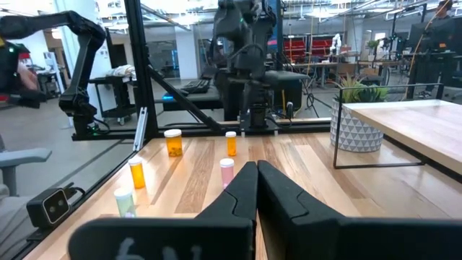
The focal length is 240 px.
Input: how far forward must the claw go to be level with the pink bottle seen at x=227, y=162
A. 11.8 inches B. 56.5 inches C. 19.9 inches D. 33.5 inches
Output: A.
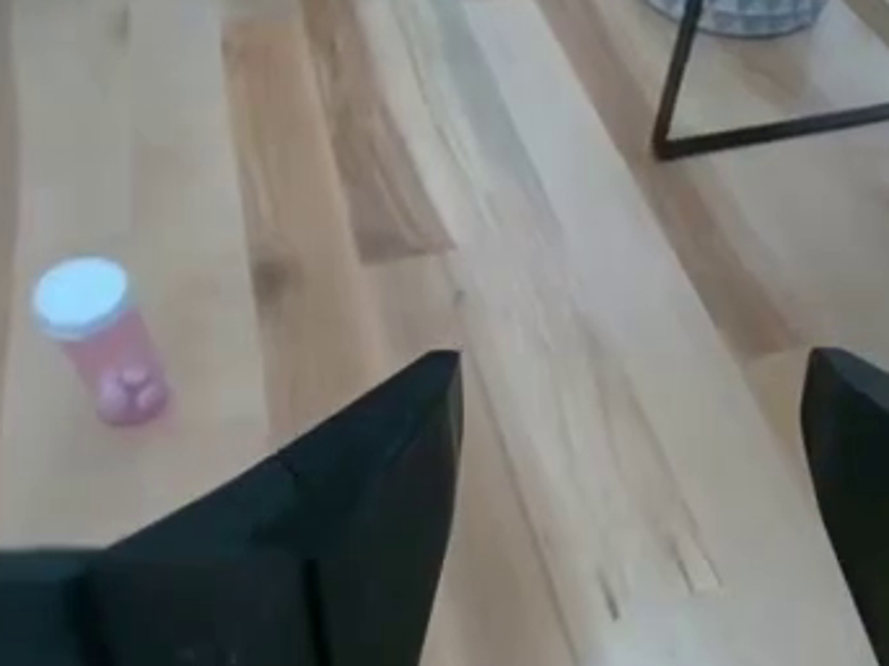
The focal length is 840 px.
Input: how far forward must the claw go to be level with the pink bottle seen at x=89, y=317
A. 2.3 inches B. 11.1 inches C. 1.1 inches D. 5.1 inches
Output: D.
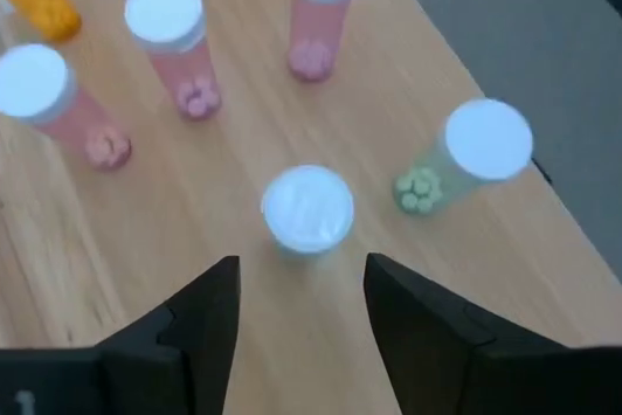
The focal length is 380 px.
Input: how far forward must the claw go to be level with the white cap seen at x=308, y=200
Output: 0.3 inches.
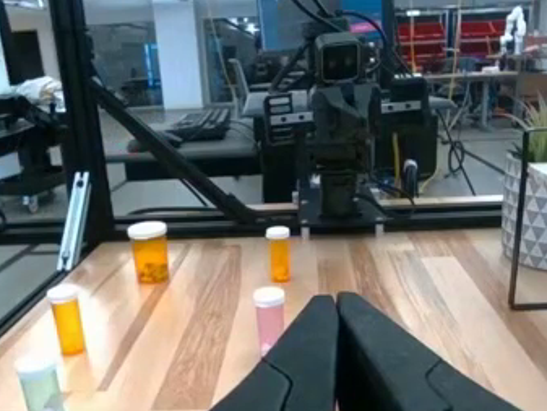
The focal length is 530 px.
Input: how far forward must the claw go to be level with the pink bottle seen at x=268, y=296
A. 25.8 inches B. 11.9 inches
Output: B.
